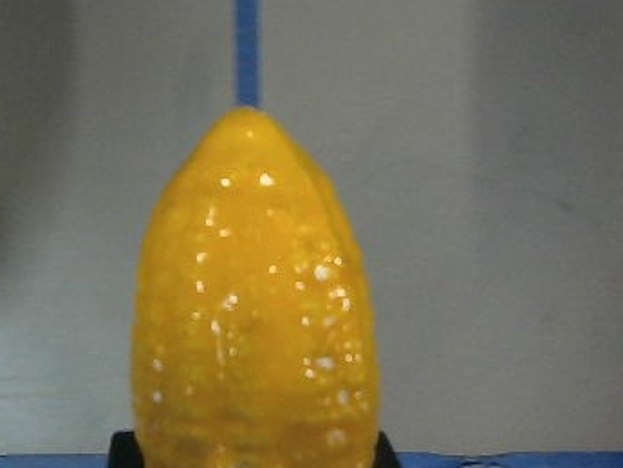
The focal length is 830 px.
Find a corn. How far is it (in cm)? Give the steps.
Pixel: (251, 371)
Edges: (132, 361), (374, 361)
Apparent span = 374 − 132 = 242 px
Real span ≈ 3.7 cm
Distance from the camera = focal length × real span / apparent span = 830 × 3.7 / 242 = 12.7 cm
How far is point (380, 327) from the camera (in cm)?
35.7
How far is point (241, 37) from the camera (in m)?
0.34
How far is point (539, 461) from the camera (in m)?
0.36
